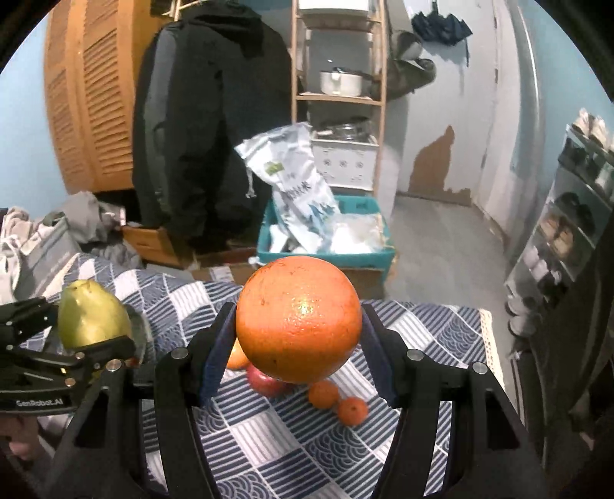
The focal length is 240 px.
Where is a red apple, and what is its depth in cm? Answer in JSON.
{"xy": [265, 382], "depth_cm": 28.0}
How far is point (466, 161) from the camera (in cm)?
129.8
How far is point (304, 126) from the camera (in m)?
0.590
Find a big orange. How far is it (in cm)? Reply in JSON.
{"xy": [299, 318], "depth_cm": 8.8}
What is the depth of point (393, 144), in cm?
95.0
